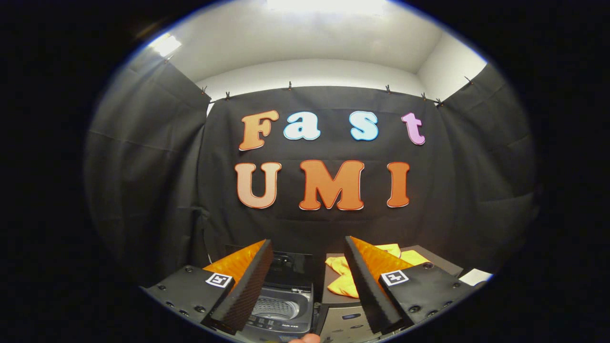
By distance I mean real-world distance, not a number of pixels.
spatial distance the point at (194, 182) to the point at (208, 98)	90.2 cm.
spatial distance the point at (239, 74) to the point at (285, 90)	250.9 cm.
spatial distance the point at (301, 181) to the point at (305, 102)	69.4 cm.
the point at (305, 102) rearward offset from the point at (301, 181)	14.5 cm.
the point at (239, 74) depth value	237.8 cm.
